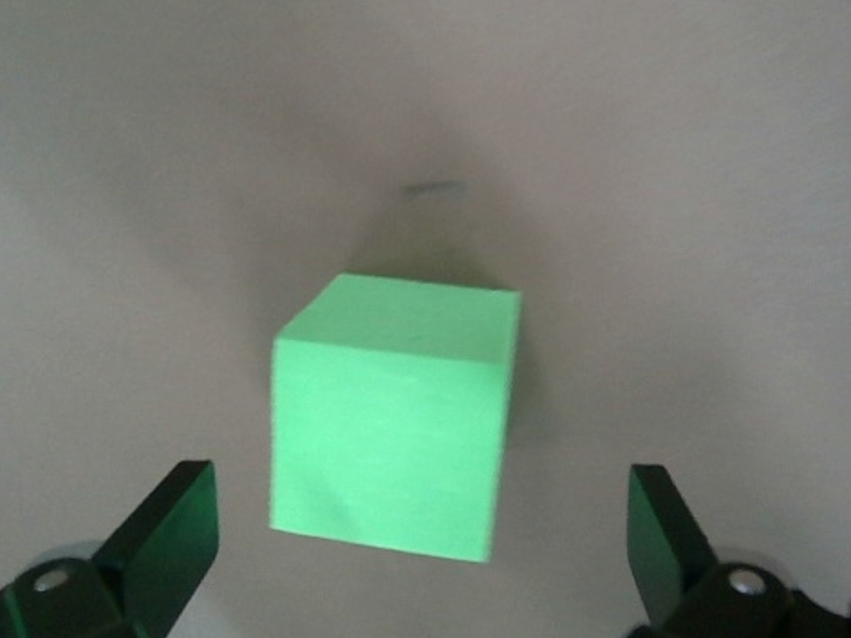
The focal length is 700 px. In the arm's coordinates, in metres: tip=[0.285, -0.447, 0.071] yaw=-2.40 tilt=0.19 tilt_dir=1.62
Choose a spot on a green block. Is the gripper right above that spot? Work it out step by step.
Green block: at (398, 412)
Going straight down, the gripper lands at: (433, 467)
Offset right in the picture ~ -0.009 m
Offset up in the picture ~ 0.015 m
Picture right, in the arm's axes = (cos(yaw), sin(yaw)) = (cos(-2.40), sin(-2.40)) = (-0.737, -0.675)
Picture up, in the arm's axes = (-sin(yaw), cos(yaw)) = (0.675, -0.737)
Move = offset right * picture right + offset up * picture up = -0.009 * (-0.737, -0.675) + 0.015 * (0.675, -0.737) = (0.017, -0.005) m
Target = tip + move = (0.285, -0.447) + (0.017, -0.005) = (0.302, -0.452) m
Distance to move = sqrt(0.017**2 + (-0.005)**2) = 0.018 m
Lined up (within 0.02 m)? 0.018 < 0.02, so yes
